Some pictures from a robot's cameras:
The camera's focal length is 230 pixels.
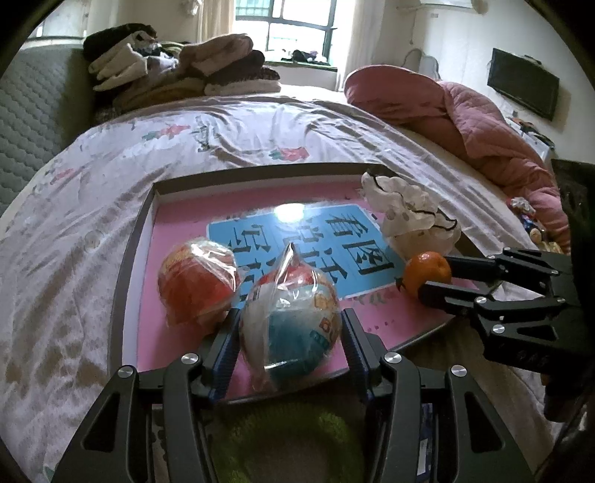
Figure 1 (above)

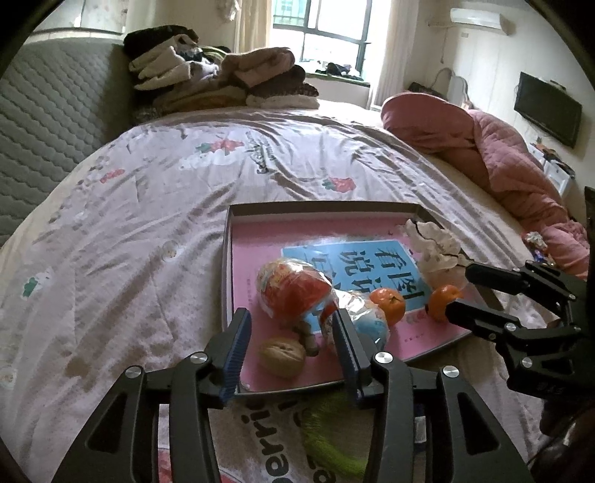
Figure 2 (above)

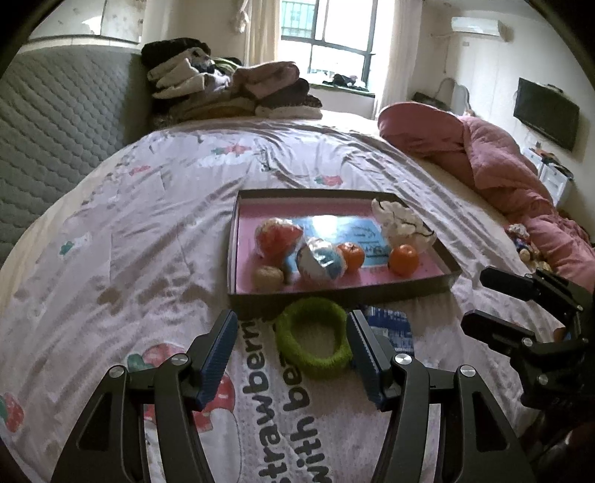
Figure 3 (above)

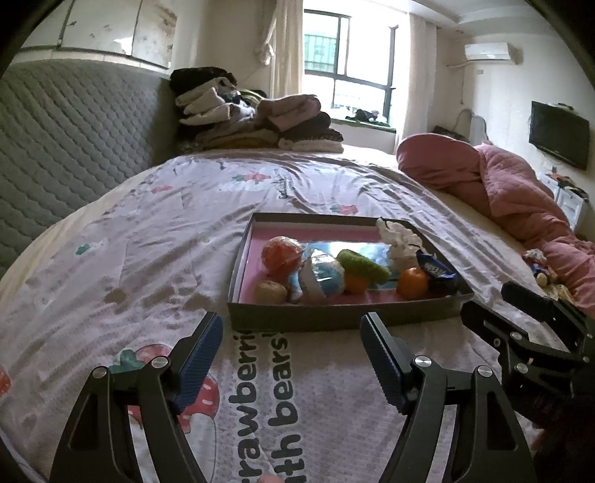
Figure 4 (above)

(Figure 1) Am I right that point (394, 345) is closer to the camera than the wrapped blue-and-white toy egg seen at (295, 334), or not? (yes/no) no
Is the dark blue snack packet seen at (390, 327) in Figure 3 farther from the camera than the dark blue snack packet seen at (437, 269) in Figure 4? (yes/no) no
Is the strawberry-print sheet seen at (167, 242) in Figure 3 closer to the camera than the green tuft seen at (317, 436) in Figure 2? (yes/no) no
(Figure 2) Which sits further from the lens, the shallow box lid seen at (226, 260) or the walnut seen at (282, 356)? the shallow box lid
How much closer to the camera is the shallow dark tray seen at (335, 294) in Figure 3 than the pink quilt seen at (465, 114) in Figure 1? 27.2 cm
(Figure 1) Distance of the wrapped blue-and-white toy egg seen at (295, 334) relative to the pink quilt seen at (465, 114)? 86.1 cm
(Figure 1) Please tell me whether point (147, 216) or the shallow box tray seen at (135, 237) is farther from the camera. point (147, 216)
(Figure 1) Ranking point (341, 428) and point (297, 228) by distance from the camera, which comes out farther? point (297, 228)
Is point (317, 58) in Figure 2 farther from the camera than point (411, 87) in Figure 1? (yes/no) yes
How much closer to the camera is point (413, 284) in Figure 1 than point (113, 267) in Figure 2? 5.7 cm
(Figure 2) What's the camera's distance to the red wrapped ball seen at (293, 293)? 16.9 cm
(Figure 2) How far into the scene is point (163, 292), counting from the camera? 20.6 cm
